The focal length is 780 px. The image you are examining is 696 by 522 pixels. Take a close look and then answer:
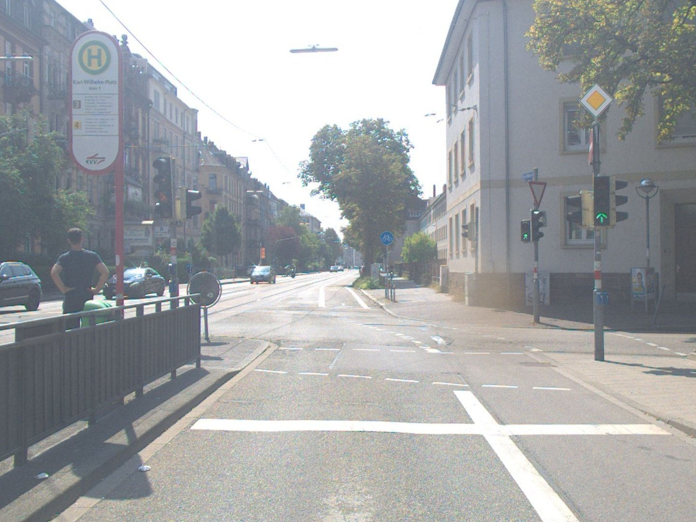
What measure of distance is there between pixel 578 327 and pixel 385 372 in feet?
33.4

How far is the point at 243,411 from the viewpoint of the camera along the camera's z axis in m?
8.39

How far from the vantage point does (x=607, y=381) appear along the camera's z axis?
34.9 ft

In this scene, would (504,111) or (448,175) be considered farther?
(448,175)

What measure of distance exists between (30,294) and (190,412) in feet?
71.2

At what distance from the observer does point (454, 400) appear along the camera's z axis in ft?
30.8

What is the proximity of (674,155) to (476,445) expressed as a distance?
1983 cm

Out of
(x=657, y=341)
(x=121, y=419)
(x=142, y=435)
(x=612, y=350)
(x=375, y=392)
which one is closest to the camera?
(x=142, y=435)

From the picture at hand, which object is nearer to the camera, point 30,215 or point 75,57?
point 75,57

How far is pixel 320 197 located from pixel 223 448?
208ft

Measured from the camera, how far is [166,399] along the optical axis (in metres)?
8.40

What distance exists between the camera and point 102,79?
8104 mm

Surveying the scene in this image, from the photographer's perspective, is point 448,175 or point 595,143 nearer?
point 595,143

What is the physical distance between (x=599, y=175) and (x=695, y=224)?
3366mm

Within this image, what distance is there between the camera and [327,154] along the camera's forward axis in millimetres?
70147

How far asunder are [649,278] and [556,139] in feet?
19.5

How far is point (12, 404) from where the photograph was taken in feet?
17.7

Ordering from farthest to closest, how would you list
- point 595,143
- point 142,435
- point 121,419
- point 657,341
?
point 595,143 > point 657,341 > point 121,419 > point 142,435

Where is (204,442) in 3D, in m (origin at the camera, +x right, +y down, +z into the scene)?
(-1.24, 1.50, 6.90)

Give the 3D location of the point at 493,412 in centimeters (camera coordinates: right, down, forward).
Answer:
(160, 159, 853)

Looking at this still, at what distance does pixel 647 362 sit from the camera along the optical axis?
41.5 ft

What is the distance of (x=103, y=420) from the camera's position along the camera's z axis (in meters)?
7.34

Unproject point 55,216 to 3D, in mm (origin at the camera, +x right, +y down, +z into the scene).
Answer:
(-15141, -2208, 41601)
